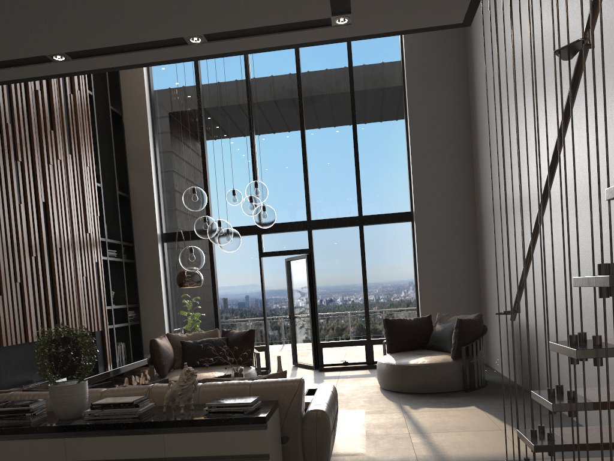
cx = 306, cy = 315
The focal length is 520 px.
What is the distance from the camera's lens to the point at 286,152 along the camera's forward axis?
882cm

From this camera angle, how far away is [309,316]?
9062mm

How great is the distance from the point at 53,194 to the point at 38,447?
4392 mm

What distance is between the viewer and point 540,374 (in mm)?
5657

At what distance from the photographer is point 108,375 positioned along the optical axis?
280 inches

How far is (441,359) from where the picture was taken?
6.39 m

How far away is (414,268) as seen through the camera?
8.59m

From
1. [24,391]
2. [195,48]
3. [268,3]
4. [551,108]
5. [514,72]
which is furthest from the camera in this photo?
[551,108]

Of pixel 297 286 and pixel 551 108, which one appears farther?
pixel 297 286

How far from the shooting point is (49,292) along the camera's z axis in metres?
6.14

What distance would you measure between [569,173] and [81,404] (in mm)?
4244

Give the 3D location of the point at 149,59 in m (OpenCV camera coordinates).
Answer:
(-0.85, -1.38, 2.82)

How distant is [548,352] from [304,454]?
1.73 meters

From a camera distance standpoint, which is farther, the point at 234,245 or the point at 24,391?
the point at 234,245

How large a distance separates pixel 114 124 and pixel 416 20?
747 centimetres

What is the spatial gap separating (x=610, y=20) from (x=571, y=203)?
55.4 inches

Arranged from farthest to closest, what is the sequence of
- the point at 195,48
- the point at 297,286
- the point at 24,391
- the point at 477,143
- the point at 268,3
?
the point at 297,286
the point at 477,143
the point at 24,391
the point at 195,48
the point at 268,3

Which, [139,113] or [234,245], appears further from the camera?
[139,113]

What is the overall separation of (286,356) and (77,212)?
545 centimetres

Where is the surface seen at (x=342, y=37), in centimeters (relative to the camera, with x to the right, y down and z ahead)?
(19, -145, 273)

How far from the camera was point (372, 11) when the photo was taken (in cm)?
249

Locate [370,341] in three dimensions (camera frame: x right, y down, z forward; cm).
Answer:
(105, 43, 874)

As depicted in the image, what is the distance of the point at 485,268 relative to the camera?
7868 millimetres
